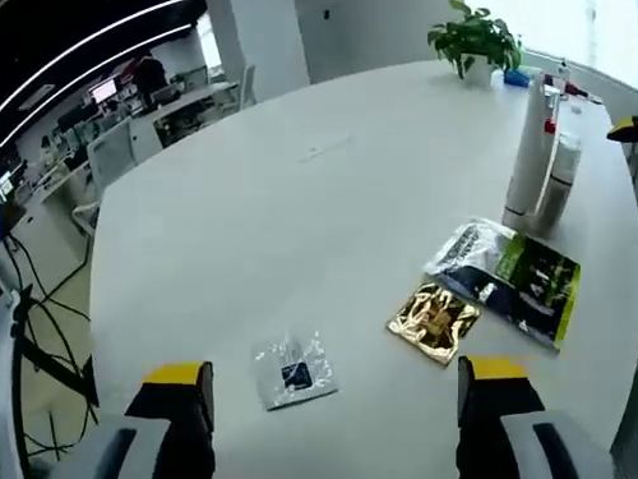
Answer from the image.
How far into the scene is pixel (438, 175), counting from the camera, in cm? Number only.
42.2
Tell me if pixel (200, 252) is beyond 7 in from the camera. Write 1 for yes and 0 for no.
1
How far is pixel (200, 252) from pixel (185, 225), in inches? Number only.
3.9
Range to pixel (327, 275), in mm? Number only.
301
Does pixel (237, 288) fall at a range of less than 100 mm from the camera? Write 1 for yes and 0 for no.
0
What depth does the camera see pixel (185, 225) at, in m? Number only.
0.437
